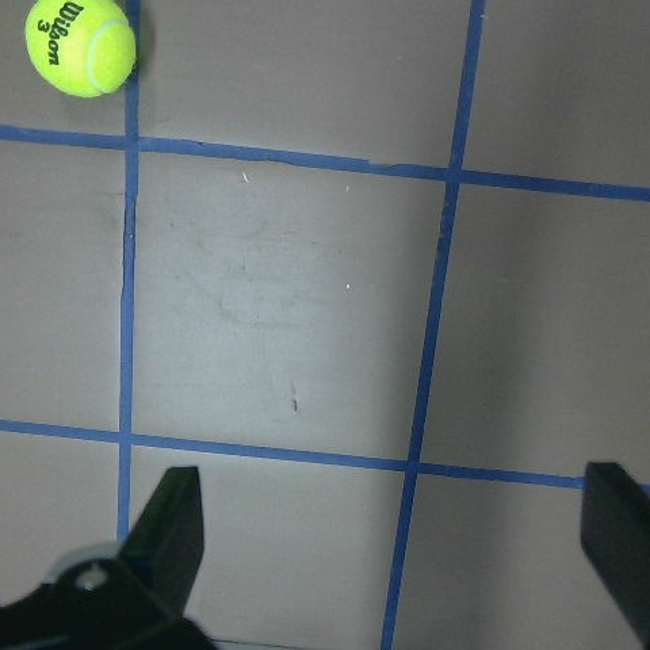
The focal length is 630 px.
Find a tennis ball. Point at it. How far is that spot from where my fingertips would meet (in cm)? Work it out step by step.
Where the fingertips would meet: pixel (390, 476), depth ≈ 15.9 cm
Tennis ball: pixel (80, 41), depth ≈ 38.6 cm
Forward = object depth - fingertip depth = 38.6 - 15.9 = 22.7 cm
Right of the fingertips ≈ -17.3 cm
Down from the fingertips ≈ -21.1 cm
Distance = √(forward² + right² + down²) = √(22.7² + (-17.3)² + (-21.1)²) = 35.5 cm
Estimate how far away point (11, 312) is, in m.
0.492
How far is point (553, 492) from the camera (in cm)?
52.5
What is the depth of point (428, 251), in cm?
47.7
